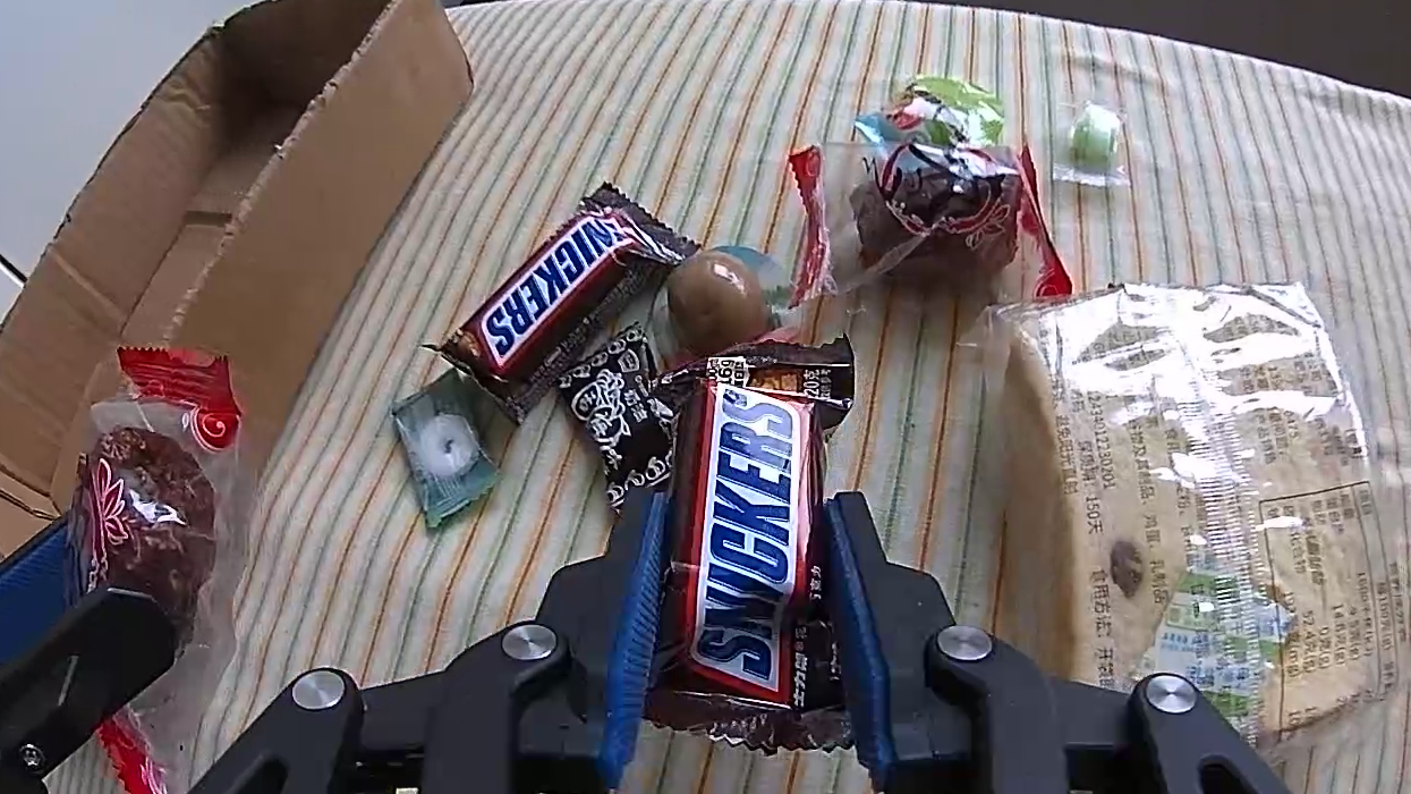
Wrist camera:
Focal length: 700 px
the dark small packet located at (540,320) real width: 29 mm
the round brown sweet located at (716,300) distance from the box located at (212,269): 142 mm
